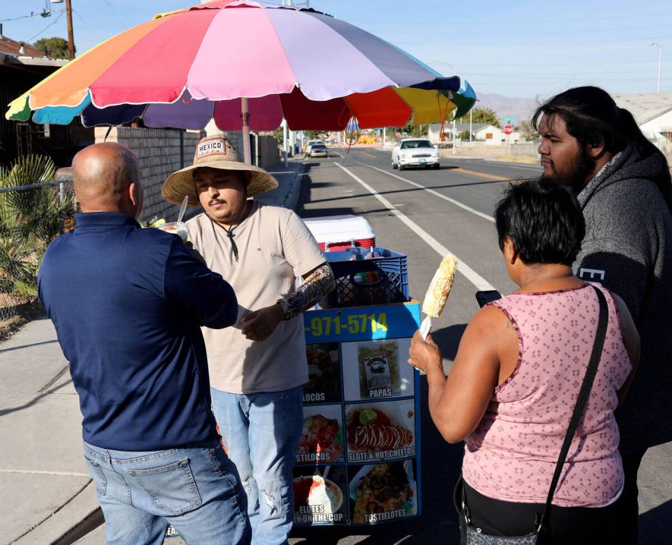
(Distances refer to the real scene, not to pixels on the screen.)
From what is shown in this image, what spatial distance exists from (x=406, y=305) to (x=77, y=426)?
9.24 ft

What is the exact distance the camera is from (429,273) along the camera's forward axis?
10.4 m

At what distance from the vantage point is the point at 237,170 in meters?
3.13

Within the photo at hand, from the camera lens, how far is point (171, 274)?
222 centimetres

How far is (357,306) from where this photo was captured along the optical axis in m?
3.66

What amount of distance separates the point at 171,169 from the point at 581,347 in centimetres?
1516

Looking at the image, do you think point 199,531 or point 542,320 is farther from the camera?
point 199,531

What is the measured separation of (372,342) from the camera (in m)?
3.66

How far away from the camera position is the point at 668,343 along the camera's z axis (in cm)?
253

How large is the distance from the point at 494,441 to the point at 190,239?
1.66m

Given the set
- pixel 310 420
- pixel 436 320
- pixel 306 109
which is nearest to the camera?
pixel 310 420

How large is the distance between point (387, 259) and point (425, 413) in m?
2.06

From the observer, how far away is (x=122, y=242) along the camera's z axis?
2223 mm

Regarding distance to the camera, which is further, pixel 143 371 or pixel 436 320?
pixel 436 320

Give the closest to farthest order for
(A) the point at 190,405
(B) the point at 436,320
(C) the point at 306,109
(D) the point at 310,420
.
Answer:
(A) the point at 190,405 → (D) the point at 310,420 → (C) the point at 306,109 → (B) the point at 436,320

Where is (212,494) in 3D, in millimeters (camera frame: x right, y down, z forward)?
(-422, 756, 2410)

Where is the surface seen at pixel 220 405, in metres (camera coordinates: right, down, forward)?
(-0.52, 0.60, 3.19)

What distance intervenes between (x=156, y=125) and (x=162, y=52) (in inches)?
91.6

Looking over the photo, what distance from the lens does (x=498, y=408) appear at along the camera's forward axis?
6.77 feet

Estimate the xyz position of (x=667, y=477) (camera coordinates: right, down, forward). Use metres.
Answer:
(2.06, 1.27, 4.41)

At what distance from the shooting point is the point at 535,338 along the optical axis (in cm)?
197

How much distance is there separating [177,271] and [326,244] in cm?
275

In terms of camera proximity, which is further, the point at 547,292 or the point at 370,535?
the point at 370,535
